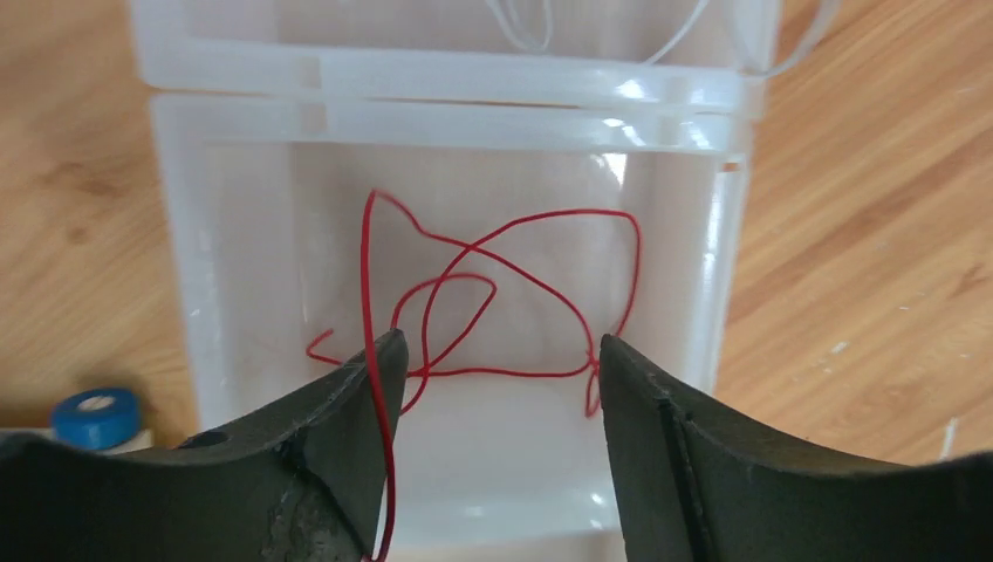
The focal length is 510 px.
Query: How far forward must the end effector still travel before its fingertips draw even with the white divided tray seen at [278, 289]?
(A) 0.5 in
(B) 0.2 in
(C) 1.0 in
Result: C
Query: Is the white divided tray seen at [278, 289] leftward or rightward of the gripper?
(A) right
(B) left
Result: B
